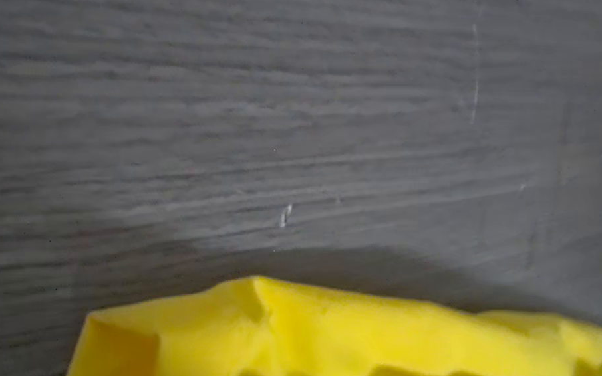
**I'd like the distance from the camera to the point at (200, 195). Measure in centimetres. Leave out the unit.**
10.2

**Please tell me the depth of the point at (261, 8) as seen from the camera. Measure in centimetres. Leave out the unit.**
10.8

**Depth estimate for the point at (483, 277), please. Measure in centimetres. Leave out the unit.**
18.2

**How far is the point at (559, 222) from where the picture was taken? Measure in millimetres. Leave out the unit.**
215

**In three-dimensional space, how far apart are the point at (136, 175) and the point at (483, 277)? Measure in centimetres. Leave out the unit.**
14.0

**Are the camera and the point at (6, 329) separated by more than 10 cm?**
no

